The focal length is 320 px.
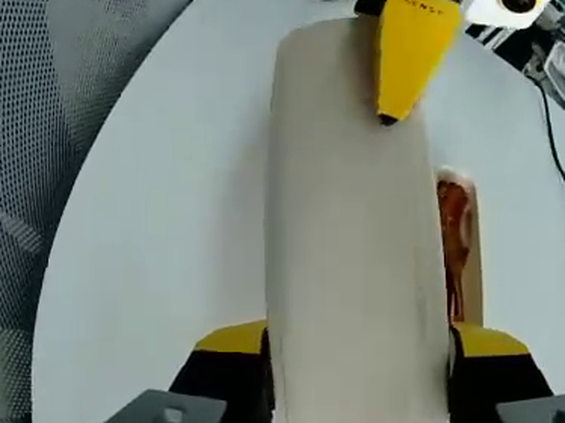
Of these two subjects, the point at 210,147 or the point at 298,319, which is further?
the point at 210,147

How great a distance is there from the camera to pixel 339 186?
98 mm

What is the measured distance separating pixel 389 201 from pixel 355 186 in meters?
0.011

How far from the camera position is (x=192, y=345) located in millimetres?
169

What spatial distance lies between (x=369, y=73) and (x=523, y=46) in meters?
2.377

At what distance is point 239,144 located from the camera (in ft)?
0.730

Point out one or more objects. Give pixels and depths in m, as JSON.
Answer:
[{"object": "lid", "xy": [351, 240], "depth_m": 0.095}, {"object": "case", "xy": [458, 228], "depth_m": 0.219}]

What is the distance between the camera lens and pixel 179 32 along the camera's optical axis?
24.3 centimetres

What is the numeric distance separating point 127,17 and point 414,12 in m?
0.236

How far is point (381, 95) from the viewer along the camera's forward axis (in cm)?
8.8

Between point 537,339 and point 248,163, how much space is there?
32.7 cm

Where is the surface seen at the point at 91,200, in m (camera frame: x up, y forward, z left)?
(0.004, 0.179, 0.124)

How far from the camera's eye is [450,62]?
0.361 meters

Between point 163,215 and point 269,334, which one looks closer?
point 269,334

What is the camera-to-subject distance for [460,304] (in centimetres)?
20.7

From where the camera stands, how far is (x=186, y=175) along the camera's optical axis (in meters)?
0.203

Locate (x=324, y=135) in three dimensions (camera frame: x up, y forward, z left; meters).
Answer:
(0.025, 0.103, -0.013)
